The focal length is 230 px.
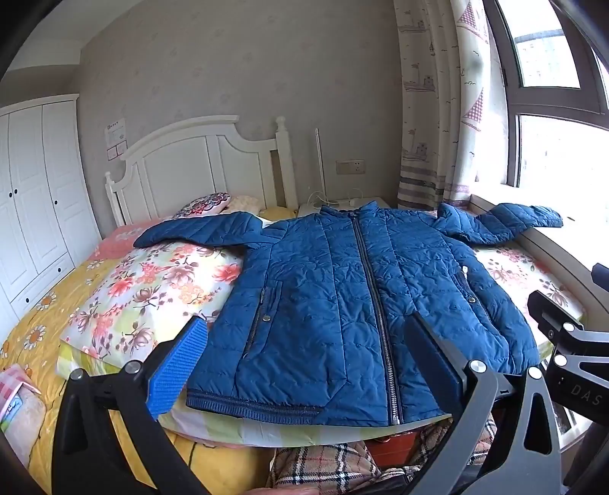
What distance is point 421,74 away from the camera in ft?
2.760

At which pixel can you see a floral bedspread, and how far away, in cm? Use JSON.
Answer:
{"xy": [152, 289], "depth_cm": 44.2}

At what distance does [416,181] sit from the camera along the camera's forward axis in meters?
1.118

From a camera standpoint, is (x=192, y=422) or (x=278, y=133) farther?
(x=278, y=133)

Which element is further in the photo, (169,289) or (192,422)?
(169,289)

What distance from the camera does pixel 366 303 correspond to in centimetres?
37.3

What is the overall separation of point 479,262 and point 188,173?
1640 mm

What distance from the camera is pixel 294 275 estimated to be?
472 millimetres

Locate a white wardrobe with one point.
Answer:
[34,213]

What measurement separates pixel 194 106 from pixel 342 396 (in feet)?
5.590

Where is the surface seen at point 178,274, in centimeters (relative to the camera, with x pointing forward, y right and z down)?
(48.4, -29.5, 5.2)

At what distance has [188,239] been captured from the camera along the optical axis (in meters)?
0.628

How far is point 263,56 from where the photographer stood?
107.9cm

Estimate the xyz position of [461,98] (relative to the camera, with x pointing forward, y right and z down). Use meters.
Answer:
(0.583, 0.566, -0.564)

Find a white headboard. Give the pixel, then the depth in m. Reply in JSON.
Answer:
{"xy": [198, 164], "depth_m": 1.380}

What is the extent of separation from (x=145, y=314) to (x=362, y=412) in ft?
1.405

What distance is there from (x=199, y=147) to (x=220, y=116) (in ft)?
0.819

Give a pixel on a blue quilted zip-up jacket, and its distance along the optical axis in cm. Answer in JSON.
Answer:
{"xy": [343, 289], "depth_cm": 41.2}

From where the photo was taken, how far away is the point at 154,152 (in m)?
1.325

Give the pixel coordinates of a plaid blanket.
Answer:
(327, 468)

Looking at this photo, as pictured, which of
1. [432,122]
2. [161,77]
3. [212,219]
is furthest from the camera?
[161,77]

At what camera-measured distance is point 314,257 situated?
52.7cm
